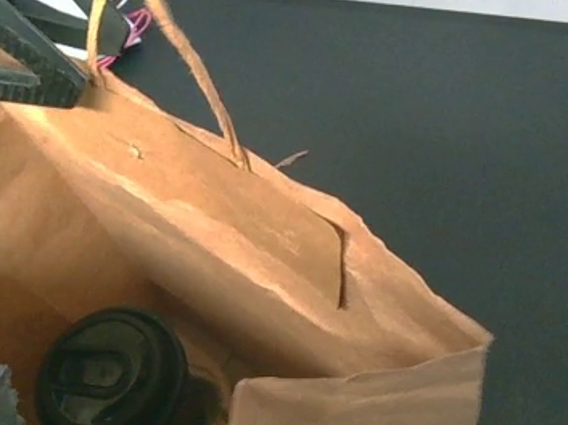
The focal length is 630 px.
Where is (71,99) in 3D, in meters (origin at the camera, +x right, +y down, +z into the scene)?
(-0.075, -0.040, 0.223)

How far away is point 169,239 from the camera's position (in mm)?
301

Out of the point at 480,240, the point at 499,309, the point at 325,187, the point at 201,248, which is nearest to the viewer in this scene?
the point at 201,248

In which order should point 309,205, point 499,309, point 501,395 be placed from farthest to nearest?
point 499,309, point 501,395, point 309,205

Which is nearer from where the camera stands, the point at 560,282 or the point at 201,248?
the point at 201,248

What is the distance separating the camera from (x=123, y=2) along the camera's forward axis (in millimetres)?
760

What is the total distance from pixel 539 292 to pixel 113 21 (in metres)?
0.375

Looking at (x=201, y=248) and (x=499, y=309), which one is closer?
(x=201, y=248)

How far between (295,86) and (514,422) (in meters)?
0.378

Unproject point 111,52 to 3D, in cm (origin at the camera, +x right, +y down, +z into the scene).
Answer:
(-7.0, -6.5, 25.5)

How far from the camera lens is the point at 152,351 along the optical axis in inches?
14.33

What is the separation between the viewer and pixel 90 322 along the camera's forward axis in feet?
1.245

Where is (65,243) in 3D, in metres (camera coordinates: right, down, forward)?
(-0.133, 0.019, 0.386)

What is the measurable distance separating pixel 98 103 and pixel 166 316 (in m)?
0.272

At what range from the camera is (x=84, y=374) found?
14.36 inches

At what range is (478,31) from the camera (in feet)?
2.130

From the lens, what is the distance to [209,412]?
0.419 meters

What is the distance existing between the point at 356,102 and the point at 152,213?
380 millimetres

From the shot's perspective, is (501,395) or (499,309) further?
(499,309)

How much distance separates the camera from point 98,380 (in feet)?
1.182

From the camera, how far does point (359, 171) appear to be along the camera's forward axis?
0.570m

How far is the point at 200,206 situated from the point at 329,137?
372mm

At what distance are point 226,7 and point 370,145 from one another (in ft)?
0.932
